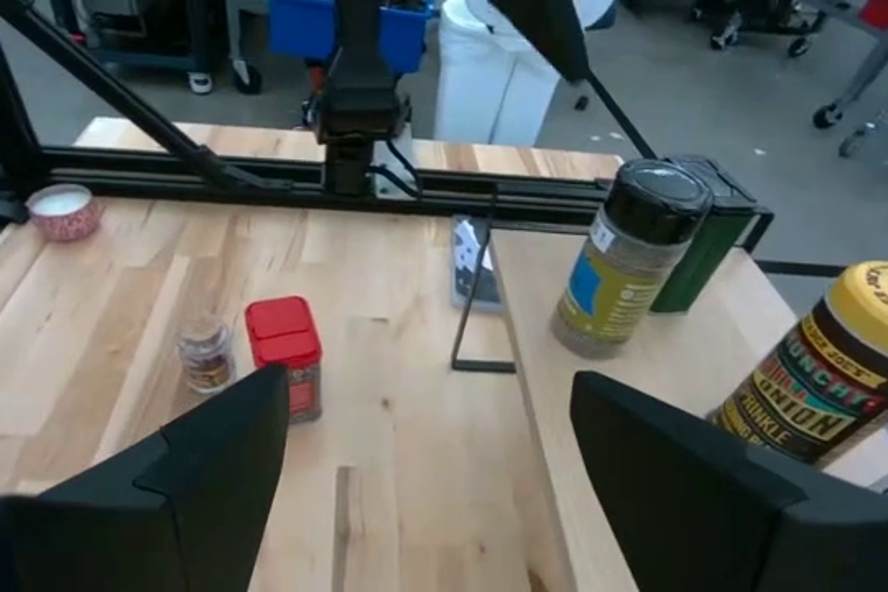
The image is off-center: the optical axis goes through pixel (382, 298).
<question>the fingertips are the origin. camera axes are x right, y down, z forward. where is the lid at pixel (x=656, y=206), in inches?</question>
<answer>4.4, -2.4, 5.0</answer>
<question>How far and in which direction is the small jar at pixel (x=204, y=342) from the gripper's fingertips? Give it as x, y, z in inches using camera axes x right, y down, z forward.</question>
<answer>-5.8, 0.5, 11.6</answer>
